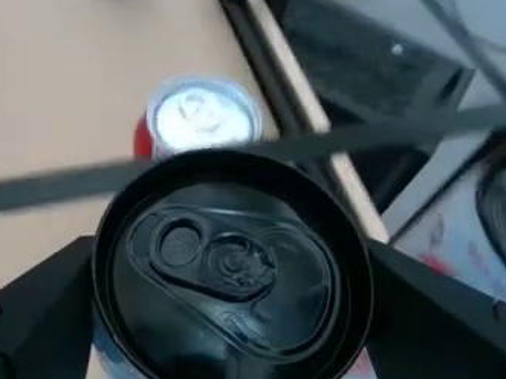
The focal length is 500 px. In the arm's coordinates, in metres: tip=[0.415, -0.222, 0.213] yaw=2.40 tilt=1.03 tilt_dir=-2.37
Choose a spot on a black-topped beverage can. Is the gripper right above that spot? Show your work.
Black-topped beverage can: at (231, 278)
Spot straight below the gripper: (230, 259)
Gap right in the image: about -0.002 m
Gap up in the image: about -0.011 m
Image right, in the arm's axes = (cos(yaw), sin(yaw)) = (cos(2.40), sin(2.40)) = (-0.737, 0.675)
Image up, in the arm's axes = (-sin(yaw), cos(yaw)) = (-0.675, -0.737)
Move = gap right * image right + gap up * image up = -0.002 * (-0.737, 0.675) + (-0.011) * (-0.675, -0.737) = (0.009, 0.007) m
Goal = tip + move = (0.415, -0.222) + (0.009, 0.007) = (0.424, -0.215) m
Length of the move = sqrt(0.009^2 + 0.007^2) = 0.011 m
Lined up (within 0.02 m)? 0.011 < 0.02, so yes
